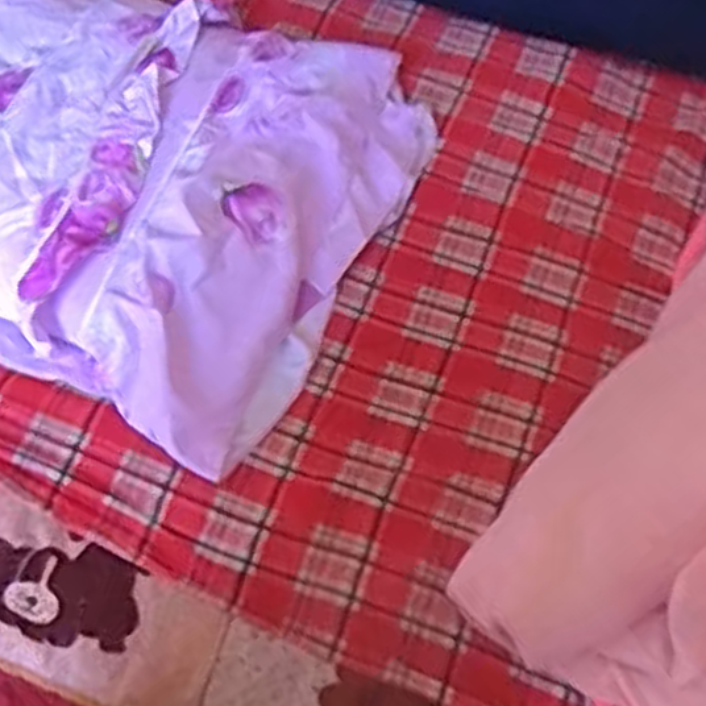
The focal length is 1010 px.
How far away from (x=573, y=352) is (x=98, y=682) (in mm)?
595

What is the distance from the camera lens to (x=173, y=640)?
97.6 cm

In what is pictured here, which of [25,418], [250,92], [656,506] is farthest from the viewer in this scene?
[250,92]

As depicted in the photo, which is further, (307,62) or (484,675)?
(307,62)

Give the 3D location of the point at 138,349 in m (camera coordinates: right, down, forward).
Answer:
(-0.222, -0.004, 1.038)

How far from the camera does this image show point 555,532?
0.959 metres

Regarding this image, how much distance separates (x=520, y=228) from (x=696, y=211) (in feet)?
0.675

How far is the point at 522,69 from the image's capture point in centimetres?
129.4

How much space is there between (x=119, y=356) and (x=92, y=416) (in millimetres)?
69

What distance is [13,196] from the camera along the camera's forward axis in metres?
1.071

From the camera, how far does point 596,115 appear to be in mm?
1270

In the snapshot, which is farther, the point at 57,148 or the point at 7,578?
the point at 57,148

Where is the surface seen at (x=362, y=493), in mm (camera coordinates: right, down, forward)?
(9, 139, 1036)

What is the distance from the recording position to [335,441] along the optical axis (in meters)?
1.060

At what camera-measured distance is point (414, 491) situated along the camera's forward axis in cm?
104.0

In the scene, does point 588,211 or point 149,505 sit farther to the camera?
point 588,211

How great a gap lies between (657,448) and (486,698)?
0.924ft

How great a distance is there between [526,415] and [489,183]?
296 mm

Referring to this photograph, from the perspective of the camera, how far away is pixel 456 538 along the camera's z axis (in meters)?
1.014

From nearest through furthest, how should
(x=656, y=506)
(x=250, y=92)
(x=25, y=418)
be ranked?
(x=656, y=506), (x=25, y=418), (x=250, y=92)

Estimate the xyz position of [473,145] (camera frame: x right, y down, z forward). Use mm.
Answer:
(147, -255, 1235)

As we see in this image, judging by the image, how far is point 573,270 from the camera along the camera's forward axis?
1.171 m

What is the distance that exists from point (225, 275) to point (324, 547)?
0.297 m
